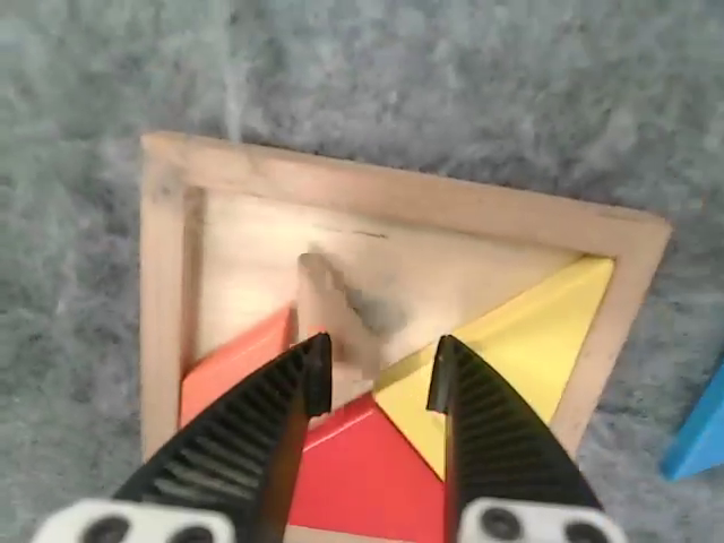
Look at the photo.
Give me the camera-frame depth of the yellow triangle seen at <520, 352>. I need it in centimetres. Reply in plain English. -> Depth: 13.3 cm.
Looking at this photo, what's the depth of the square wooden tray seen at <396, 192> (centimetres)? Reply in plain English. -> The depth is 11.8 cm.
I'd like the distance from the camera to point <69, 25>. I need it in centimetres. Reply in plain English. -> It's 11.1 cm away.
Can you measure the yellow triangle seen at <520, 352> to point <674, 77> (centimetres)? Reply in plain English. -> Straight line: 7.3 cm.
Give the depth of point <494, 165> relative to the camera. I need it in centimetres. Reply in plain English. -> It's 12.1 cm away.
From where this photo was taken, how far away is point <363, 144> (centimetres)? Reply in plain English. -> Around 12.0 cm.
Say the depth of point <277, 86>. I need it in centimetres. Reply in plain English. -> I'd estimate 11.5 cm.
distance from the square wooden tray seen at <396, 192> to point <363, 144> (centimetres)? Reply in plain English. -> My estimate is 1.4 cm.
